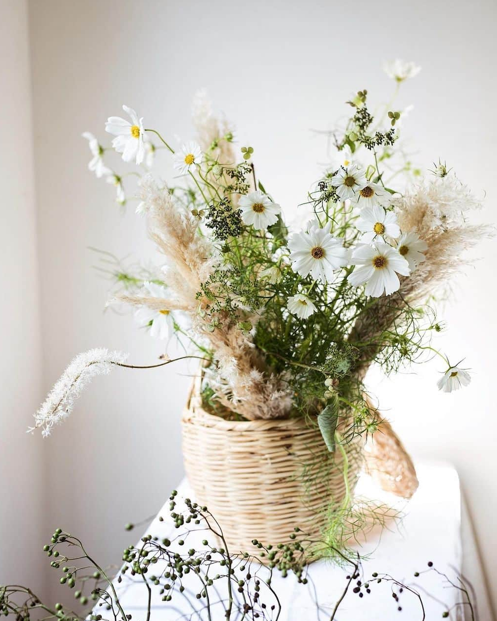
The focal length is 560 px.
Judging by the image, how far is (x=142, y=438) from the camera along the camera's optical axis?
4.19ft

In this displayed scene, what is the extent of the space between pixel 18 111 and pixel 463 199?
0.96 m

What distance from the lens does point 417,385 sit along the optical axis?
1.17 metres

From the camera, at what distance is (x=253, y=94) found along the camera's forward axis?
1173 mm

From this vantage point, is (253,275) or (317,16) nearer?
(253,275)

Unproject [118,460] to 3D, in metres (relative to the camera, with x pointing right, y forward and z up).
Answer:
(-0.30, 1.29, -0.35)

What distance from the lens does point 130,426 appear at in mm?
1277

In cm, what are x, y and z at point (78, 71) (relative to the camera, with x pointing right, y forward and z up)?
(-37, 121, 52)

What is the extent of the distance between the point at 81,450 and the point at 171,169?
67 centimetres

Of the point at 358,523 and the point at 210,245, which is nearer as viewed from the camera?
the point at 210,245

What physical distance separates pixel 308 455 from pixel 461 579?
29 cm

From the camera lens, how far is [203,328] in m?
0.67

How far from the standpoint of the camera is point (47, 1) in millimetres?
1206

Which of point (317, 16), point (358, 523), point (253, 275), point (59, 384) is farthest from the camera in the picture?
point (317, 16)

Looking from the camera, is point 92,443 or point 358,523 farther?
point 92,443

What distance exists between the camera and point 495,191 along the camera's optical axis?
1092mm

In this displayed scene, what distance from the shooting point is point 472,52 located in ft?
3.53

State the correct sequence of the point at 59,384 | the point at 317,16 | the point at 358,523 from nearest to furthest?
the point at 59,384, the point at 358,523, the point at 317,16

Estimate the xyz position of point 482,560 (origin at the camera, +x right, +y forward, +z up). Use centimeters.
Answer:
(49, 116, -52)

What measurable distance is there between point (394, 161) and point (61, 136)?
2.37 feet

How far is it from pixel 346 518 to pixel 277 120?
0.80 meters

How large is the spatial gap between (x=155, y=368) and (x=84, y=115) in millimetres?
578

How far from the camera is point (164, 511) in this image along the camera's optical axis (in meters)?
1.06
